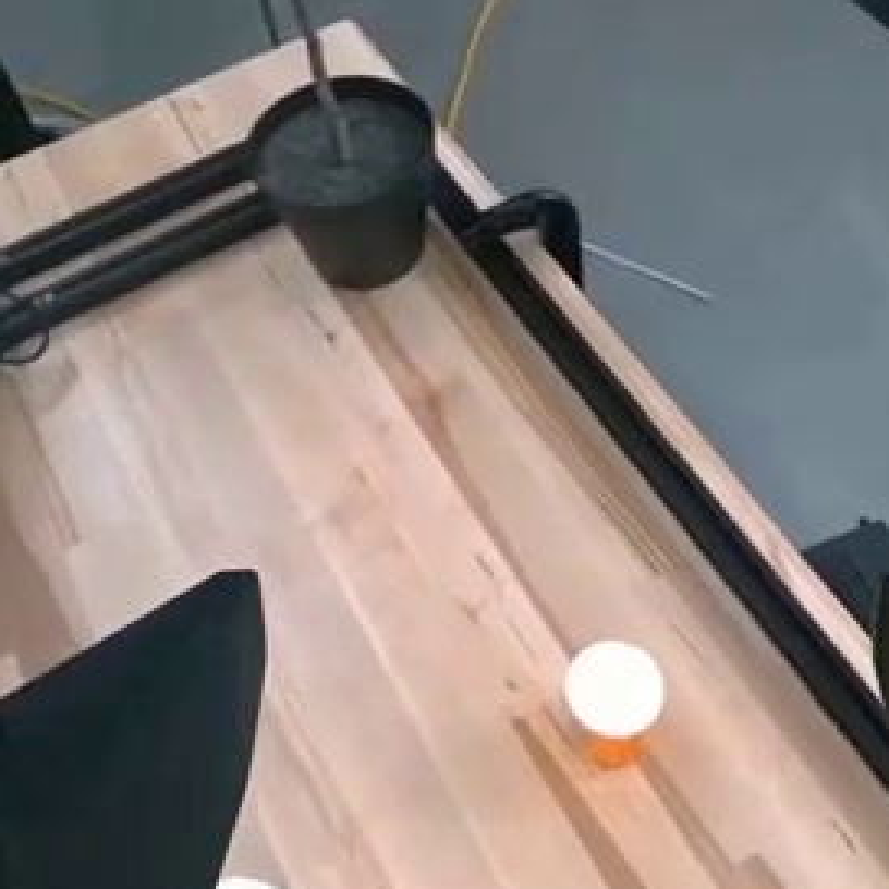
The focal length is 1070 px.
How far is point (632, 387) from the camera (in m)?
0.65
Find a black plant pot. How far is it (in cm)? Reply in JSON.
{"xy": [348, 204], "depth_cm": 64.2}
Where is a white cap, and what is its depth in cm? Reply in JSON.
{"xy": [616, 674], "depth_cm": 49.4}
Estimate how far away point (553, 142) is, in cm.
203.3
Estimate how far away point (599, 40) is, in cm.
218.4
